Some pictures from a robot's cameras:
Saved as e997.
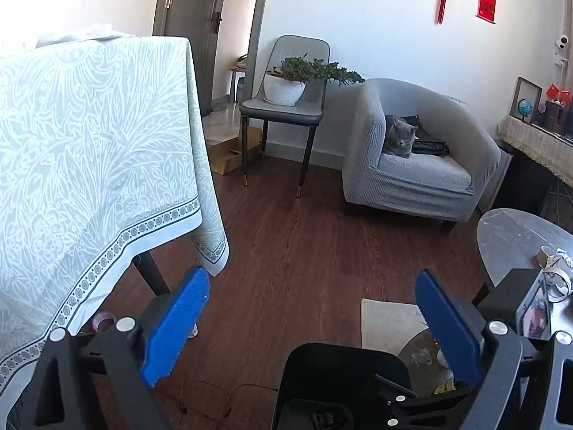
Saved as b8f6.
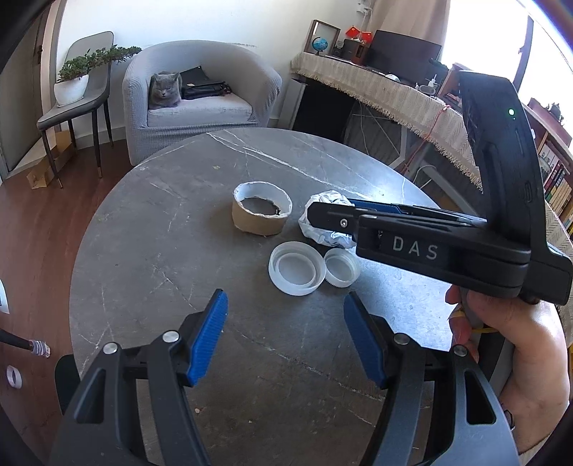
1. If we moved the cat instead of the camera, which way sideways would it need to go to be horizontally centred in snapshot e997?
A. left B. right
A. left
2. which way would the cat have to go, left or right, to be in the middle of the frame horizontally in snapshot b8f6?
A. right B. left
A. right
